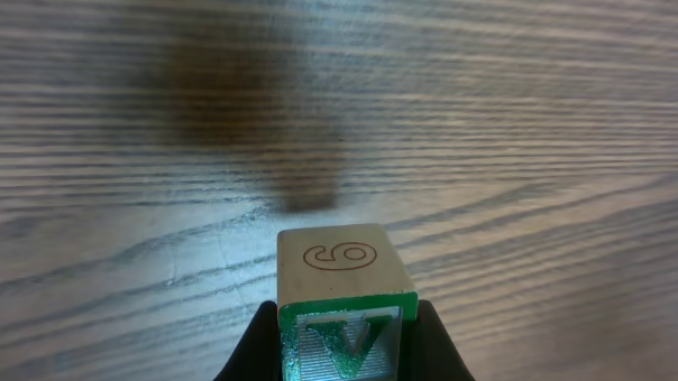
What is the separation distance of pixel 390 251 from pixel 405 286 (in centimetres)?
1.6

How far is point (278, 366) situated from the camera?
7.1 cm

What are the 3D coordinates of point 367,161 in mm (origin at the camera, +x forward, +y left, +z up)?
(129, -10, 10)

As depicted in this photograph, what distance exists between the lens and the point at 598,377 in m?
0.220

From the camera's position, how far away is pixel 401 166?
132mm

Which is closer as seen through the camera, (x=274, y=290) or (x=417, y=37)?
(x=417, y=37)

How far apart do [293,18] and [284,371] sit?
0.093 meters

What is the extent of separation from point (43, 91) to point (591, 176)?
0.197 meters

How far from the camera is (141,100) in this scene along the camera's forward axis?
0.345 ft

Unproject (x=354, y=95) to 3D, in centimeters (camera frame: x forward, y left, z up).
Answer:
(11.8, -0.5, 3.1)

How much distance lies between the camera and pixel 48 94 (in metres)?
0.100

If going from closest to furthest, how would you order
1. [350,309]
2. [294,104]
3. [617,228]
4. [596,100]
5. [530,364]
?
[350,309] < [294,104] < [596,100] < [617,228] < [530,364]

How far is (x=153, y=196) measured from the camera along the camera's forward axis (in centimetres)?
11.7

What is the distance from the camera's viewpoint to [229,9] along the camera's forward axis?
0.331 ft

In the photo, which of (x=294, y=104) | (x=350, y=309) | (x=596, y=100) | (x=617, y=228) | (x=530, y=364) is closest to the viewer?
(x=350, y=309)

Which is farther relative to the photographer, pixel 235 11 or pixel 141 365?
pixel 141 365

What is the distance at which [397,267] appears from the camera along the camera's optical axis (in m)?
0.094

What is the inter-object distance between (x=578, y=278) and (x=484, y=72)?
0.122m

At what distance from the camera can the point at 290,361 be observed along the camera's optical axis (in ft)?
0.282

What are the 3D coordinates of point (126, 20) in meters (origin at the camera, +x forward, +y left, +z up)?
(0.097, 0.057, 0.045)

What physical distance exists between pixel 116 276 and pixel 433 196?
0.118m

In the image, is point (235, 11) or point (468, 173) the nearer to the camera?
point (235, 11)

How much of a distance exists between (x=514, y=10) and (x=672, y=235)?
0.500 feet
